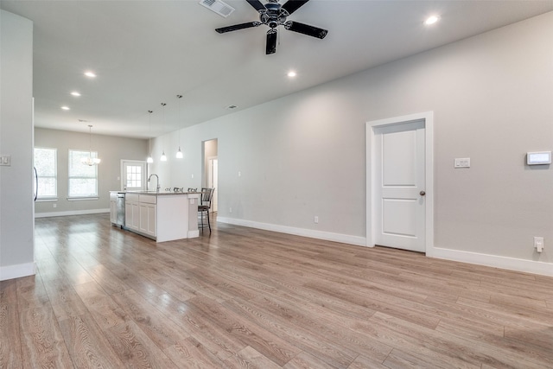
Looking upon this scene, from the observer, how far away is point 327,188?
475cm

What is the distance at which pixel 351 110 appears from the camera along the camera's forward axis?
442cm

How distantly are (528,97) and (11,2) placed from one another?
230 inches

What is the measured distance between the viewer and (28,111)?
2920 mm

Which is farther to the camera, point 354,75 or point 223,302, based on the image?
point 354,75

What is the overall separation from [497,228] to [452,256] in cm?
63

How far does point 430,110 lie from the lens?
3.60 m

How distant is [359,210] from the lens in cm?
431

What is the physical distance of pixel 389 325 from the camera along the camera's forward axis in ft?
6.19

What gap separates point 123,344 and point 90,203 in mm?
9728

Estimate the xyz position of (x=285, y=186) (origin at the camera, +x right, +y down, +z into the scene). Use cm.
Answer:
(20, 4, 549)

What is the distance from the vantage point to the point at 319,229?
4.87 metres

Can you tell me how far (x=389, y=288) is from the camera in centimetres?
254

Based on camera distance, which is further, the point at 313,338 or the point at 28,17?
the point at 28,17

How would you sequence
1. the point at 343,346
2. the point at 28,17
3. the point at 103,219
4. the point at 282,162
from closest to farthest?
1. the point at 343,346
2. the point at 28,17
3. the point at 282,162
4. the point at 103,219

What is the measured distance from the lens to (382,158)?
4.16 m

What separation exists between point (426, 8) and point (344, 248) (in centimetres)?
332

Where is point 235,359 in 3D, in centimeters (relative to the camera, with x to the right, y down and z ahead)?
(-25, 105, 151)

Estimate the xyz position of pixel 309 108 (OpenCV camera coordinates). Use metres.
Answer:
(0.67, -1.53, 5.05)

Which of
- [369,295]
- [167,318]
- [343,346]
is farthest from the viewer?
[369,295]

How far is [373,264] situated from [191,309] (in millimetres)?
2326

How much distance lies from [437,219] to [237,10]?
373cm

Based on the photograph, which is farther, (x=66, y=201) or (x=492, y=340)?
(x=66, y=201)
